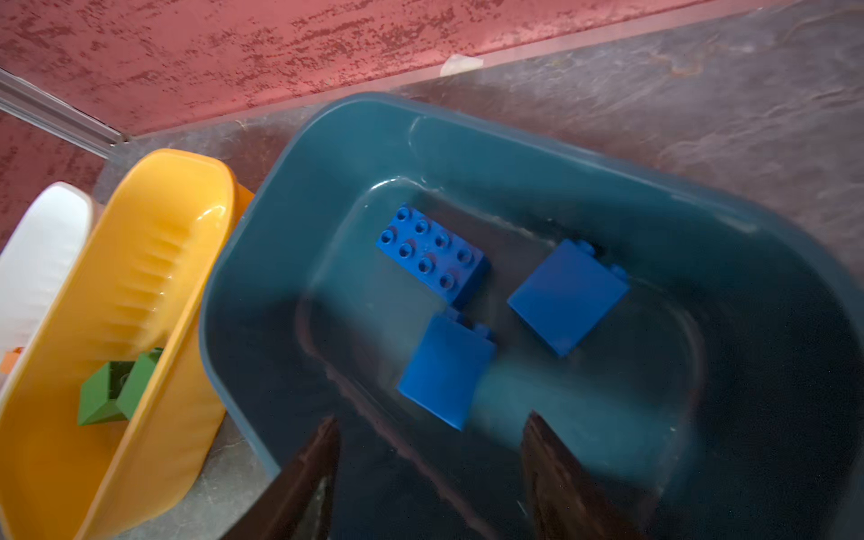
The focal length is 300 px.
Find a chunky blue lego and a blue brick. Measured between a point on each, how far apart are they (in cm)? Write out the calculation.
Chunky blue lego: at (571, 291), depth ≈ 13.0 cm
Blue brick: at (454, 355), depth ≈ 14.1 cm
Offset across the image ≈ 5.7 cm
Depth offset = 14.1 - 13.0 = 1.1 cm
Total distance = sqrt(offset across the image^2 + depth offset^2) = sqrt(5.7^2 + 1.1^2) = 5.8 cm
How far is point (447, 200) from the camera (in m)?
0.199
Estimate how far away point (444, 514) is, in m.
0.143
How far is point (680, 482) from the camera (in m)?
0.117
